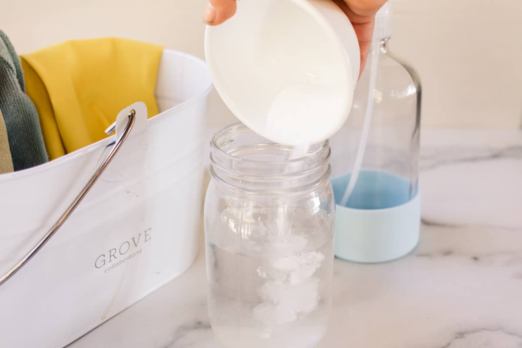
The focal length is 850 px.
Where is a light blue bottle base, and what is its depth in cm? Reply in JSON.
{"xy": [376, 218], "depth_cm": 67.1}
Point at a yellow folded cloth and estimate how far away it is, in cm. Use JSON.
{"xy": [88, 87], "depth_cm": 72.0}
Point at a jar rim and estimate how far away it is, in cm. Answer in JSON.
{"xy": [266, 166], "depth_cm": 59.1}
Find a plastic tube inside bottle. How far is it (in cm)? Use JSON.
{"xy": [364, 127], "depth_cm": 69.8}
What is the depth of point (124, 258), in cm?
62.1
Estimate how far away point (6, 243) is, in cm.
54.8
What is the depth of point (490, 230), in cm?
72.6
